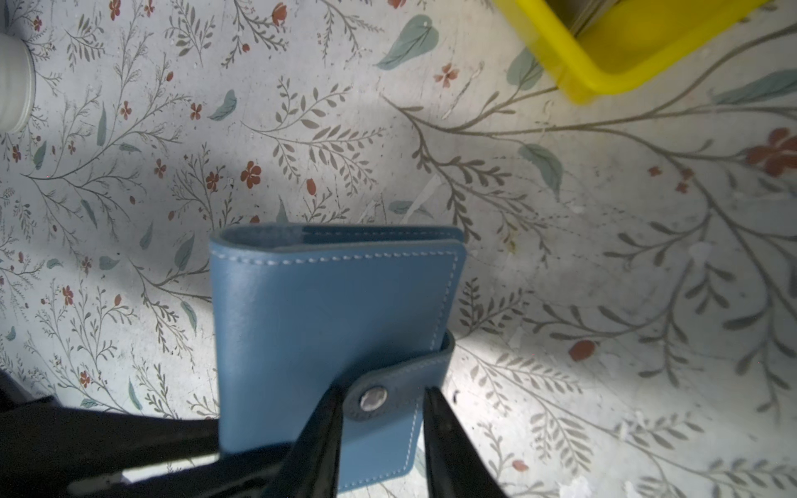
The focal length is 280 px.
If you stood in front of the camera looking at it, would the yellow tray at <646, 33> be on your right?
no
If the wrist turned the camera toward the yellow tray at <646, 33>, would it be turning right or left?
right
